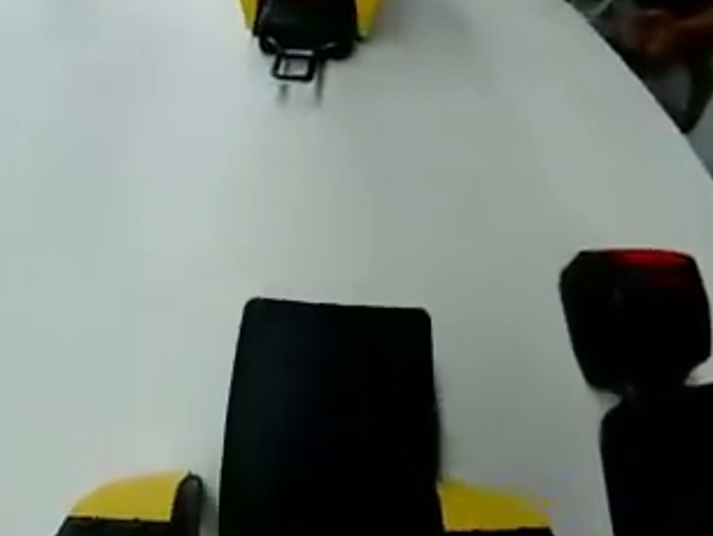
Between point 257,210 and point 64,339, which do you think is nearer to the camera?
point 64,339

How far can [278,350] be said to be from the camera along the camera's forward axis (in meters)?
0.111

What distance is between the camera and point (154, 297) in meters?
0.160

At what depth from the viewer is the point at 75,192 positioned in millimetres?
183

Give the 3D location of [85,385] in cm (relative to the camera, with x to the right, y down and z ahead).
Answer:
(-8.6, 3.9, 13.8)

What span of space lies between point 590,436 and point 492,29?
0.865ft

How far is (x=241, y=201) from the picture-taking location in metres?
0.188

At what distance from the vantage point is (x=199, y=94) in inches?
8.92

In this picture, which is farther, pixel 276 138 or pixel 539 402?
pixel 276 138

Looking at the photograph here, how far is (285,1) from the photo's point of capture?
0.240m

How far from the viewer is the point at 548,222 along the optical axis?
0.646 feet

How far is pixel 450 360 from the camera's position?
0.517ft

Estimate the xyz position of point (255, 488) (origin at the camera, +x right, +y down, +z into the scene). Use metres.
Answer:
(-0.021, 0.047, 0.096)

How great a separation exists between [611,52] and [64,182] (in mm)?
364

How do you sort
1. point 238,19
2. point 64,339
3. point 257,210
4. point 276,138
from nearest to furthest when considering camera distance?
1. point 64,339
2. point 257,210
3. point 276,138
4. point 238,19

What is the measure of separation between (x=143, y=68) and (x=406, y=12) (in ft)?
0.575

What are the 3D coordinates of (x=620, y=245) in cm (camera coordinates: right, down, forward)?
(11.6, -0.8, 19.4)

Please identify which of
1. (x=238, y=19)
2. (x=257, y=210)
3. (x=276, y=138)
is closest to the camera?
(x=257, y=210)

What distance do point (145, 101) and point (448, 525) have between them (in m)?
0.227

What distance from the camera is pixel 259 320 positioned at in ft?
0.376

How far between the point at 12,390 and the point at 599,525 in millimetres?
196

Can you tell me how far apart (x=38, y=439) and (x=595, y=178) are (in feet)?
0.833

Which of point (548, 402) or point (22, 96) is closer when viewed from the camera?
point (548, 402)
